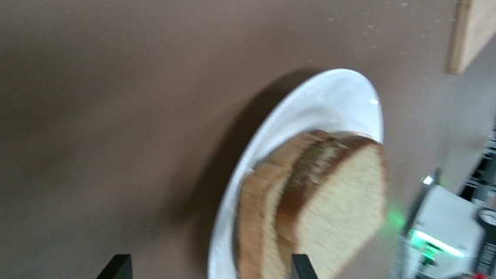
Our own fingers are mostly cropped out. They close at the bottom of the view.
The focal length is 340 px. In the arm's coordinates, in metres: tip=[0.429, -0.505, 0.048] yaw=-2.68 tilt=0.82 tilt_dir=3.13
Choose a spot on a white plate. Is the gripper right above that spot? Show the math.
White plate: at (338, 100)
Spot straight below the gripper: (150, 216)
Offset right in the image ≈ 0.161 m
Offset up in the image ≈ 0.039 m
Image right, in the arm's axes = (cos(yaw), sin(yaw)) = (cos(-2.68), sin(-2.68)) = (-0.895, -0.445)
Image up, in the arm's axes = (-sin(yaw), cos(yaw)) = (0.445, -0.895)
Move = offset right · image right + offset up · image up = 0.161 · (-0.895, -0.445) + 0.039 · (0.445, -0.895) = (-0.127, -0.107) m
Target = tip + move = (0.429, -0.505) + (-0.127, -0.107) = (0.302, -0.612) m
Length of the move = √((-0.127)² + (-0.107)²) = 0.166 m
Lined up (within 0.02 m)? 0.166 ≥ 0.02, so no
